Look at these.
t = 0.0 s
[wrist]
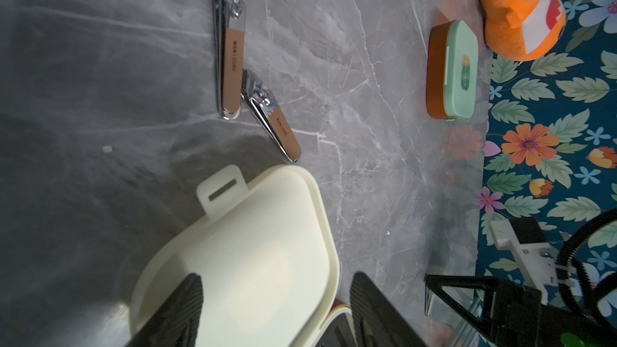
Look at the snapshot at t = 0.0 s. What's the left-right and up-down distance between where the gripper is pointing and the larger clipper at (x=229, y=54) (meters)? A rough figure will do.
0.03 m to the left and 0.07 m up.
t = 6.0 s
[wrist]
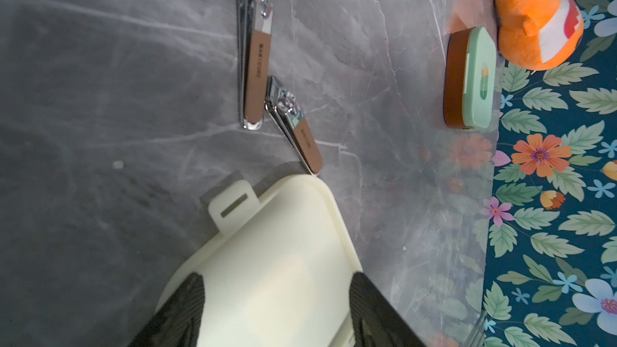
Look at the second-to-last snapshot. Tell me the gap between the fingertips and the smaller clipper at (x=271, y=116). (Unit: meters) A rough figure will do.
Around 0.08 m.
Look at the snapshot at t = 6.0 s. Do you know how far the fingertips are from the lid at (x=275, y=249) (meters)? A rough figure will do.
Around 0.03 m.
